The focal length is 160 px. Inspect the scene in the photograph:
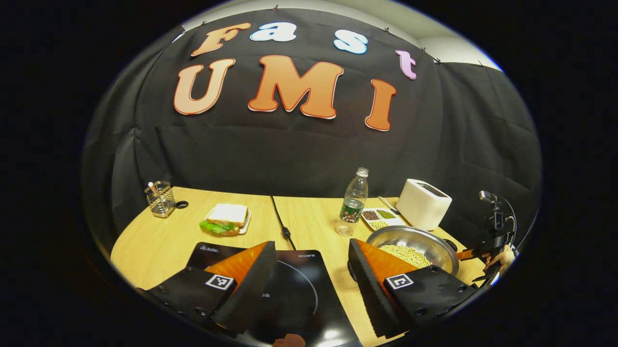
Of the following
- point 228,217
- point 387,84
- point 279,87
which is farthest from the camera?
point 387,84

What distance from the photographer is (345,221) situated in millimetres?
386

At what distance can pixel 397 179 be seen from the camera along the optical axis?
787 mm

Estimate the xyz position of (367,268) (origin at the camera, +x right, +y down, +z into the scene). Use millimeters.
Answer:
(43, 76, 87)

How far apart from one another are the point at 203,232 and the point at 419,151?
3.571ft

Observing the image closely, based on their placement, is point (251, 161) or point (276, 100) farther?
point (251, 161)

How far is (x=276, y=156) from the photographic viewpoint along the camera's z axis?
1.961 ft

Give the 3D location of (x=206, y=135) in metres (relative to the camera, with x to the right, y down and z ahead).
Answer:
(-0.414, -0.190, 0.508)

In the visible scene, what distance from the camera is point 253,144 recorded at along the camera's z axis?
56.0 centimetres

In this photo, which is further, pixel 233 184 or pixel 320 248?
pixel 233 184

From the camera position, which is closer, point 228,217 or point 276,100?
point 228,217

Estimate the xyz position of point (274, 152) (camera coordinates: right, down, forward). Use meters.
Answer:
(-0.133, -0.108, 0.589)

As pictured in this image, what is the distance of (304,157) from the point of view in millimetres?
626

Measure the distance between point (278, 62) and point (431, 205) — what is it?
2.647ft

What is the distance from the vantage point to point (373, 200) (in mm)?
666

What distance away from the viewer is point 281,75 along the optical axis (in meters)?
0.47

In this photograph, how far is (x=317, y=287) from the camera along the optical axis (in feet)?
0.61

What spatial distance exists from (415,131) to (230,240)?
0.99m

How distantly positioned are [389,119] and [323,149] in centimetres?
38.5

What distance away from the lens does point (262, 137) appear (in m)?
0.56

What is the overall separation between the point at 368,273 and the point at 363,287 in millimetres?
15

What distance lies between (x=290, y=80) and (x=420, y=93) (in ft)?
2.45

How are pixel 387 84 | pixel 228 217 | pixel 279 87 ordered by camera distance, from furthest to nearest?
pixel 387 84 > pixel 279 87 > pixel 228 217
